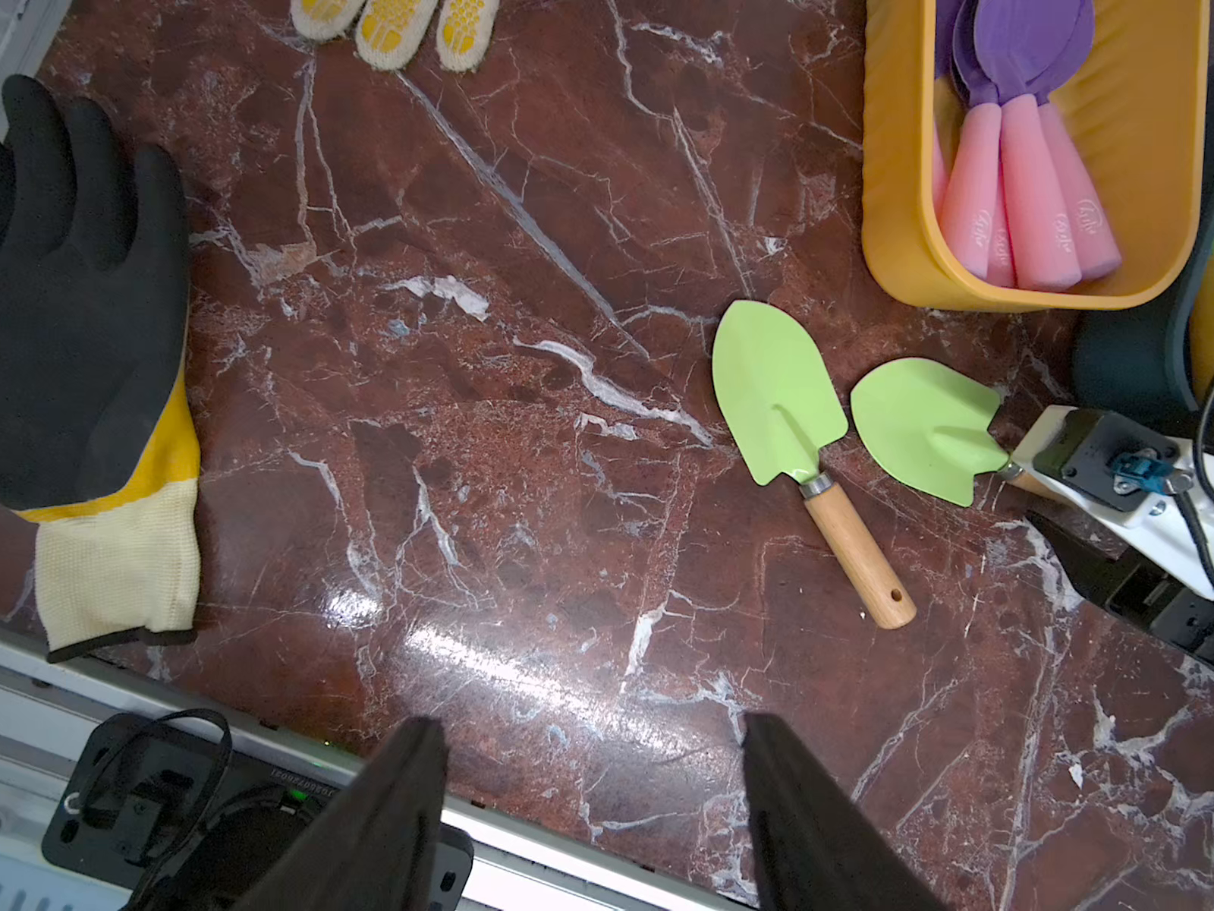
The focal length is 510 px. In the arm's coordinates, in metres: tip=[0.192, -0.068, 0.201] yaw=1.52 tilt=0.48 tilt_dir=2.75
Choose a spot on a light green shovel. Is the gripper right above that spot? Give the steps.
Light green shovel: at (773, 384)
Going straight down, the gripper lands at: (532, 544)
Offset right in the image ~ 0.142 m
Offset up in the image ~ 0.085 m
Image right, in the arm's axes = (cos(yaw), sin(yaw)) = (cos(1.52), sin(1.52)) = (0.051, 0.999)
Image up, in the arm's axes = (-sin(yaw), cos(yaw)) = (-0.999, 0.051)
Move = offset right * image right + offset up * image up = 0.142 * (0.051, 0.999) + 0.085 * (-0.999, 0.051) = (-0.078, 0.146) m
Target = tip + move = (0.192, -0.068) + (-0.078, 0.146) = (0.114, 0.078) m
Distance to move = sqrt((-0.078)**2 + 0.146**2) = 0.166 m
Lined up (within 0.02 m)? 0.166 >= 0.02, so no
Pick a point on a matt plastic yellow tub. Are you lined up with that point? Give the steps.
Matt plastic yellow tub: at (1133, 102)
Going straight down, the gripper lands at: (532, 544)
Offset right in the image ~ 0.344 m
Offset up in the image ~ 0.235 m
Image right, in the arm's axes = (cos(yaw), sin(yaw)) = (cos(1.52), sin(1.52)) = (0.051, 0.999)
Image up, in the arm's axes = (-sin(yaw), cos(yaw)) = (-0.999, 0.051)
Move = offset right * image right + offset up * image up = 0.344 * (0.051, 0.999) + 0.235 * (-0.999, 0.051) = (-0.217, 0.356) m
Target = tip + move = (0.192, -0.068) + (-0.217, 0.356) = (-0.025, 0.288) m
Distance to move = sqrt((-0.217)**2 + 0.356**2) = 0.417 m
Lined up (within 0.02 m)? 0.417 >= 0.02, so no
